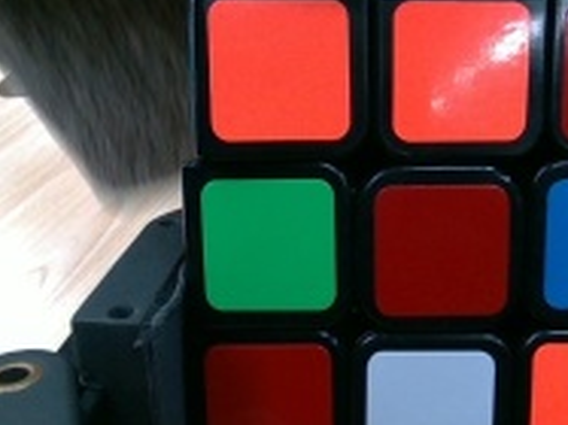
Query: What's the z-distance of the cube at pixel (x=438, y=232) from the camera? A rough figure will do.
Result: 0.08 meters
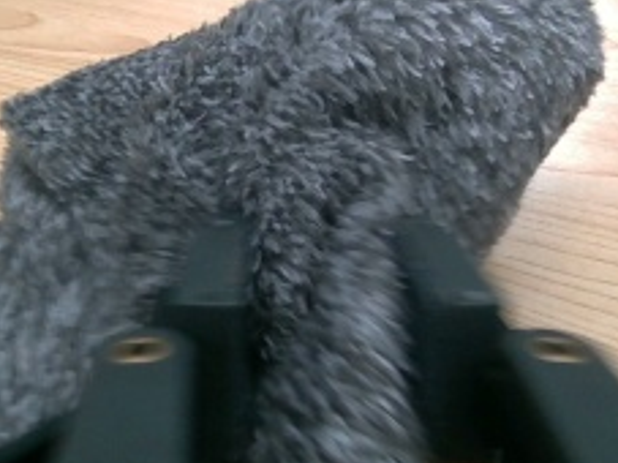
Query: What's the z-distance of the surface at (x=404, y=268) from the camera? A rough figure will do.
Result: 0.08 meters
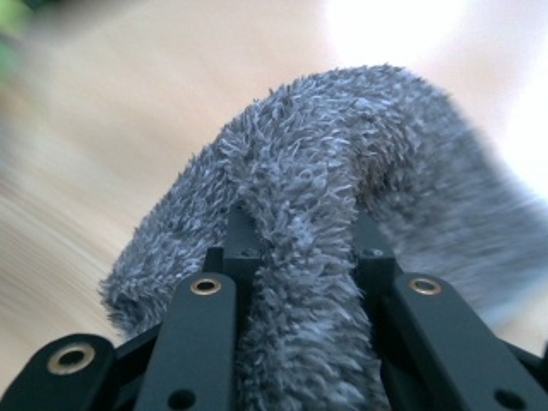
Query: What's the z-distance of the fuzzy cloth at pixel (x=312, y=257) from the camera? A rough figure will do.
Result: 0.08 meters
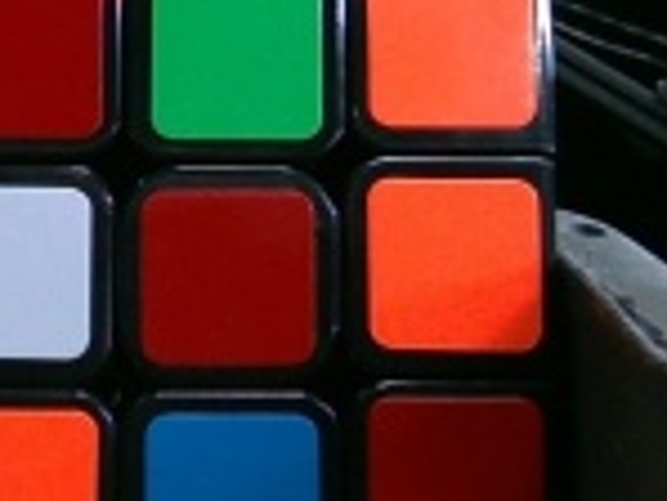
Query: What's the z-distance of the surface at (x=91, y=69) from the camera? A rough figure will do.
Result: 0.09 meters
